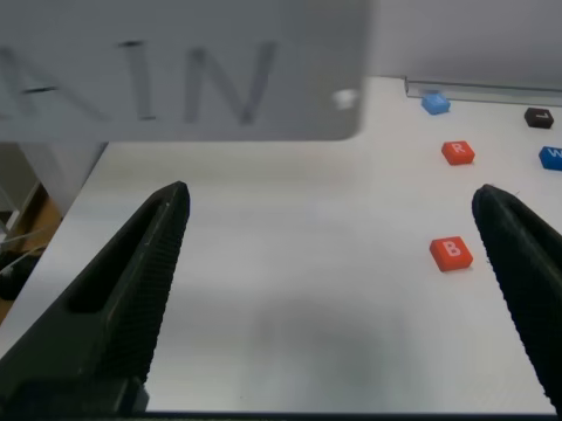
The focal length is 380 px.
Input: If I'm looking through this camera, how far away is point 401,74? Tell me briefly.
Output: 0.629 meters or so.
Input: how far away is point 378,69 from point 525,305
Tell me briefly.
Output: About 0.605 meters apart.
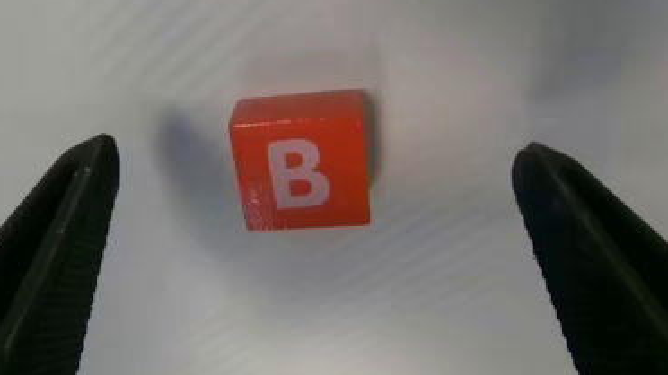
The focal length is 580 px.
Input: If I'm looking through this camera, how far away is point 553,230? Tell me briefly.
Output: 0.112 meters or so.
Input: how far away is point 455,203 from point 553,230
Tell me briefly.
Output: About 0.043 meters apart.
